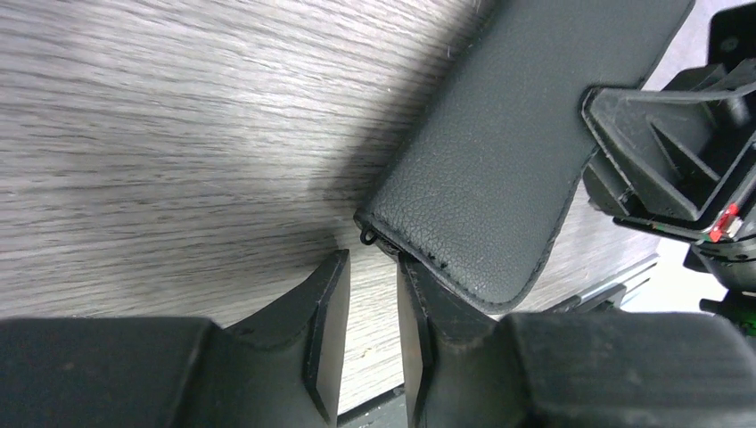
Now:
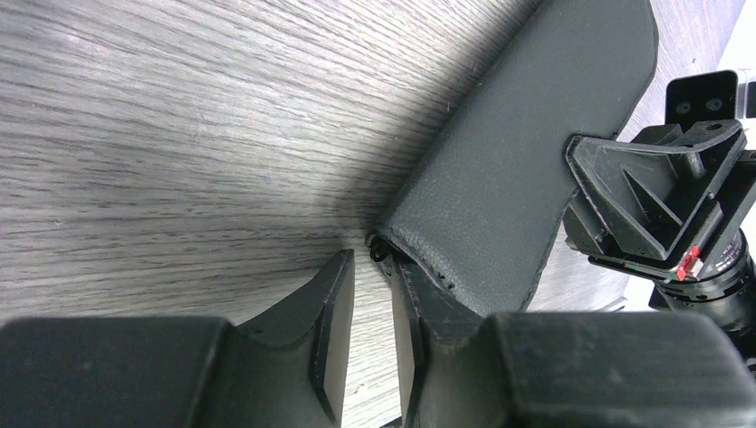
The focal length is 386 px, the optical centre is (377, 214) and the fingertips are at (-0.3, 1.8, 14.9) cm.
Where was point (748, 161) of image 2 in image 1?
out of view
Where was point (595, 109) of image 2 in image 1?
[616, 55]
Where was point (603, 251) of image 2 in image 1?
[629, 211]
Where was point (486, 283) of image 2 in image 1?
[485, 259]
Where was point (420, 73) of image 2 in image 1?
[412, 14]
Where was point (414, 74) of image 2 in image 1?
[405, 15]
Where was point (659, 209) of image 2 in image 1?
[691, 164]
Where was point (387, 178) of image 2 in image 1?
[381, 134]
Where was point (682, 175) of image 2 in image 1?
[722, 123]
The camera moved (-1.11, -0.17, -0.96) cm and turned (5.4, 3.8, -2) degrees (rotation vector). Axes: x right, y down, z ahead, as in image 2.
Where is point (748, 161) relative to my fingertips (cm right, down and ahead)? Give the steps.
In image 1: out of view, so can't triangulate
Estimated depth: about 21.6 cm
Right of the camera: about 21.0 cm
Down from the camera: about -3.0 cm
From the fingertips = (right, down, depth) - fingertips = (21.0, -3.0, 21.6) - (-0.3, 1.8, 14.9) = (21.3, -4.8, 6.7) cm
Is that point where the fingertips would close? no
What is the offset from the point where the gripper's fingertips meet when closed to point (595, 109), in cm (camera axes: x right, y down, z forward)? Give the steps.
In image 1: (616, 55)
Lens distortion: too large to triangulate
Estimated depth: about 19.8 cm
Right of the camera = (x - centre x) * depth / focal length = (595 - 377) * 19.8 / 386 = 11.2 cm
Down from the camera = (y - centre y) * depth / focal length = (109 - 214) * 19.8 / 386 = -5.4 cm
From the fingertips = (right, down, depth) - fingertips = (11.2, -5.4, 19.8) - (-0.3, 1.8, 14.9) = (11.5, -7.2, 4.9) cm
Is that point where the fingertips would close? no
